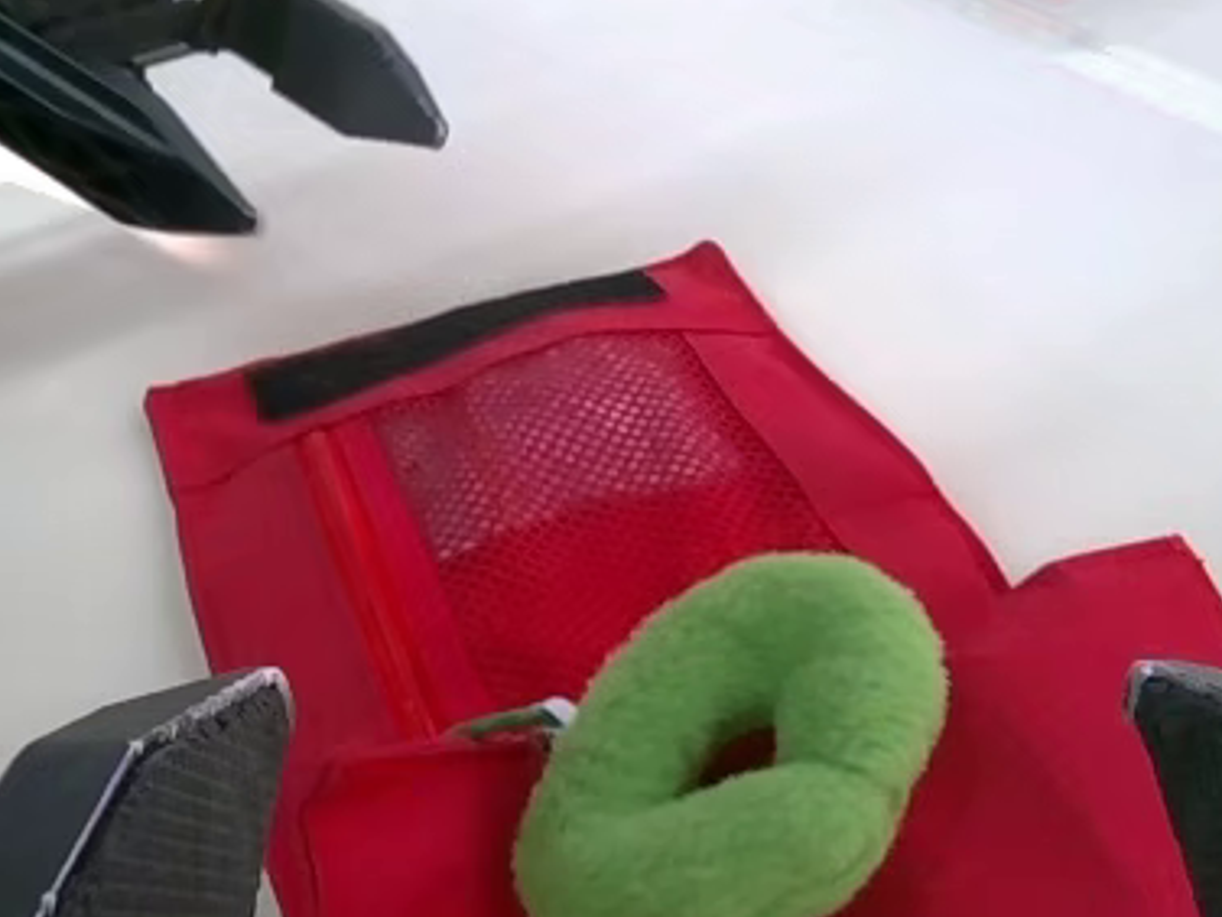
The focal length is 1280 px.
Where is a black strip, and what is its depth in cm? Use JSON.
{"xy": [456, 336], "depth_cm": 36.6}
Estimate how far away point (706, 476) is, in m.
0.313
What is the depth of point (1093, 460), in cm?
32.6
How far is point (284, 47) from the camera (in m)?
0.356
